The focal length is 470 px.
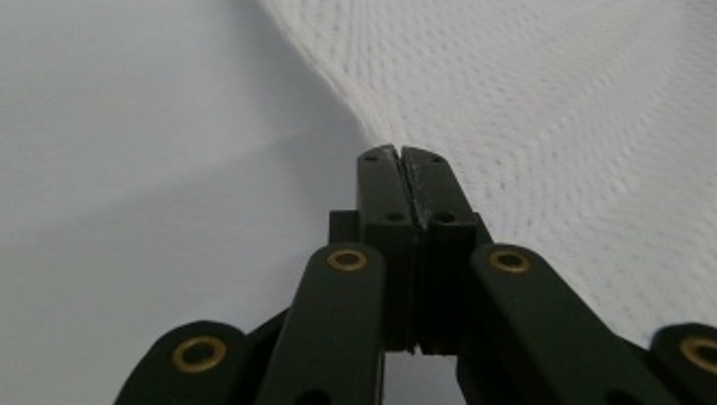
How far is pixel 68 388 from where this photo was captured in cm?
10.3

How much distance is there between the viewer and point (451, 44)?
18.5cm

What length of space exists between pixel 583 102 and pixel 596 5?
0.069 m

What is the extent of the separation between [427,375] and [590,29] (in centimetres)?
18.2

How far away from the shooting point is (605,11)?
227 mm

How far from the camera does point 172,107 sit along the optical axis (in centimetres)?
13.5

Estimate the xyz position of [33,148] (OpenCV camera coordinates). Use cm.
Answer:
(-8.4, -1.4, 11.9)

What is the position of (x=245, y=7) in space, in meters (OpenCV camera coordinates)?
(-0.039, -0.067, 0.158)

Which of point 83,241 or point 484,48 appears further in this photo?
point 484,48

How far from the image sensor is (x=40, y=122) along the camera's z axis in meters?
0.121

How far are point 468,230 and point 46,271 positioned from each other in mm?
97

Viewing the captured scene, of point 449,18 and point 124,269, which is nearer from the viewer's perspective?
point 124,269

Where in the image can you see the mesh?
(594, 83)

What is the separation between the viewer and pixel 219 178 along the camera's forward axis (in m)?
0.132

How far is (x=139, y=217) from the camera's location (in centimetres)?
12.1

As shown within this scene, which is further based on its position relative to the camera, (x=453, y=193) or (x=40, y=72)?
(x=40, y=72)

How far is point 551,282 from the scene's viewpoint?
0.233ft

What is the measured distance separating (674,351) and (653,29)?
0.755ft
